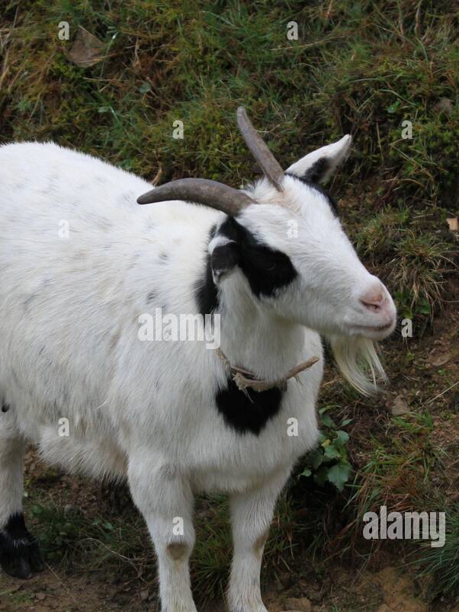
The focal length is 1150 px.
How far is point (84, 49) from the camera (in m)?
7.312
